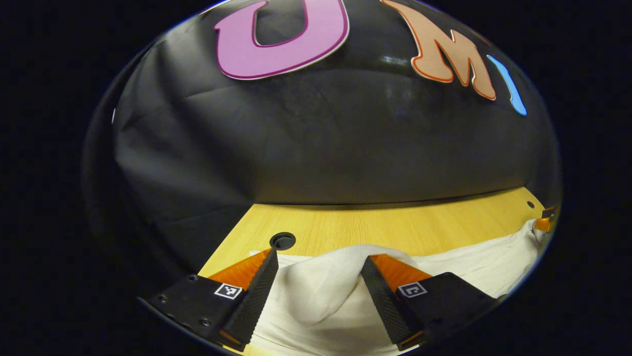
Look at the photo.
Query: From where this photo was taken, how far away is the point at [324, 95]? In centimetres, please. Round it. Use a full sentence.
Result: The point at [324, 95] has a depth from the camera of 18 cm.
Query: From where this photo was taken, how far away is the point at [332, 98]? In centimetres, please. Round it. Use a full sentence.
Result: The point at [332, 98] has a depth from the camera of 18 cm.
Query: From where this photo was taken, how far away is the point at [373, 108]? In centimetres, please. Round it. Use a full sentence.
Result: The point at [373, 108] has a depth from the camera of 18 cm.
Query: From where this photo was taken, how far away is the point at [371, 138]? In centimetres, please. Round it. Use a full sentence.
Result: The point at [371, 138] has a depth from the camera of 21 cm.
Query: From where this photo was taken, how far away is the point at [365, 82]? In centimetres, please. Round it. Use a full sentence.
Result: The point at [365, 82] has a depth from the camera of 16 cm.
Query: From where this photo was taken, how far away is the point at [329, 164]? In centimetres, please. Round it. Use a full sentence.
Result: The point at [329, 164] has a depth from the camera of 26 cm.
